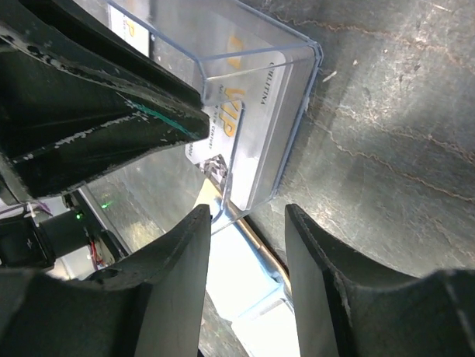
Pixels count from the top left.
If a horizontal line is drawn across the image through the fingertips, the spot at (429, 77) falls above it.
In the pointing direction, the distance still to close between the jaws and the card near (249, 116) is 3 cm.
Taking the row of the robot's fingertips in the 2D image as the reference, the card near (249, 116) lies above it.
